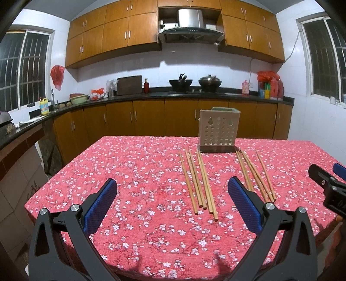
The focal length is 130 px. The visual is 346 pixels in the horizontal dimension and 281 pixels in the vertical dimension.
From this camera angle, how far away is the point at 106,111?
5.008ft

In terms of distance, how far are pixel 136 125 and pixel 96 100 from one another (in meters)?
0.711

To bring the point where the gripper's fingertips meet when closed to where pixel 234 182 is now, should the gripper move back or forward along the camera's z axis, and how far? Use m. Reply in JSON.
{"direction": "back", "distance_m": 0.027}

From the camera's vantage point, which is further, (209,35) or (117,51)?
(117,51)

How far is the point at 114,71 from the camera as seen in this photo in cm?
185.6

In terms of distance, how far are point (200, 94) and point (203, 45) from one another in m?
0.991

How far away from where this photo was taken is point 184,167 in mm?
364

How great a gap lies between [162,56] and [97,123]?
1.374 meters

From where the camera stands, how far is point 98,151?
45.4cm

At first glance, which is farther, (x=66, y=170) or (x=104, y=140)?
(x=104, y=140)

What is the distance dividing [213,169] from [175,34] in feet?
5.813

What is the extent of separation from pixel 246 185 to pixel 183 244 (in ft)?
0.671

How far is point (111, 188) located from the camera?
102 millimetres

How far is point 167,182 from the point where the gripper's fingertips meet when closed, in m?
0.189

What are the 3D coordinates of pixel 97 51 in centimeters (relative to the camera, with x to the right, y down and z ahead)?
(-108.6, -128.8, 140.0)

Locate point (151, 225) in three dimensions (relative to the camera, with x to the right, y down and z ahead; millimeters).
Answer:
(-37, 147, 193)

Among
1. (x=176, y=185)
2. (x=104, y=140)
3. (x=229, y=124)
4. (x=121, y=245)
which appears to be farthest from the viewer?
(x=104, y=140)

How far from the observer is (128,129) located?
1610 millimetres

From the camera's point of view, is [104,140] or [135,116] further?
[135,116]

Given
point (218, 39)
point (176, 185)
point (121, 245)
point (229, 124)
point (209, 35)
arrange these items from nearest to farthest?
point (121, 245) → point (176, 185) → point (229, 124) → point (209, 35) → point (218, 39)

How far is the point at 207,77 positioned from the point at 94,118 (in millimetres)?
1606

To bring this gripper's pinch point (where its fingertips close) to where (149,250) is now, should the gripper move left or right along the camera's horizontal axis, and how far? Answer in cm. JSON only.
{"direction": "left", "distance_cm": 3.5}

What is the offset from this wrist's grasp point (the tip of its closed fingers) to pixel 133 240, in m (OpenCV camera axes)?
(-0.063, 0.126, 0.031)

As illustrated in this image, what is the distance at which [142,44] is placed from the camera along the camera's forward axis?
1410mm

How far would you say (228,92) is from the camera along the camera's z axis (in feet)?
6.286

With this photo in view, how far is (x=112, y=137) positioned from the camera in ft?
1.936

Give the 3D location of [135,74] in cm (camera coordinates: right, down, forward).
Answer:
(-58.9, -104.2, 188.0)
